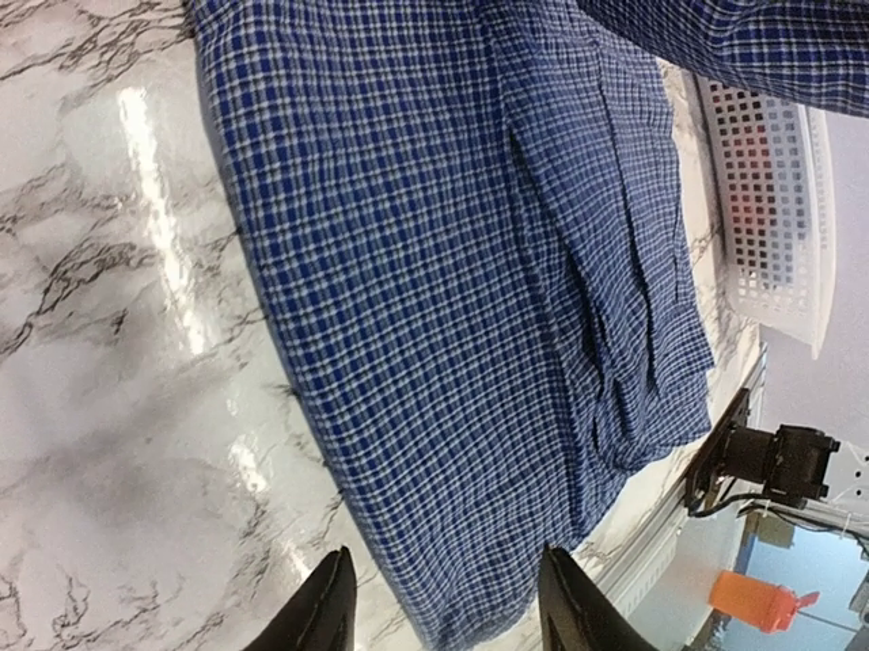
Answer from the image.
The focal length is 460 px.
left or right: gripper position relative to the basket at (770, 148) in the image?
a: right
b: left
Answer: b: left
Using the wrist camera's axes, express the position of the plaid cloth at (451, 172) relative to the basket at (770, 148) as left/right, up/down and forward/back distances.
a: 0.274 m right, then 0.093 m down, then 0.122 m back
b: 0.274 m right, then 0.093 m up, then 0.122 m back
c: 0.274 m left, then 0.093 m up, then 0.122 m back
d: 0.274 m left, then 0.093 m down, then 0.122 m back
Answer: d: 0.274 m left, then 0.093 m down, then 0.122 m back
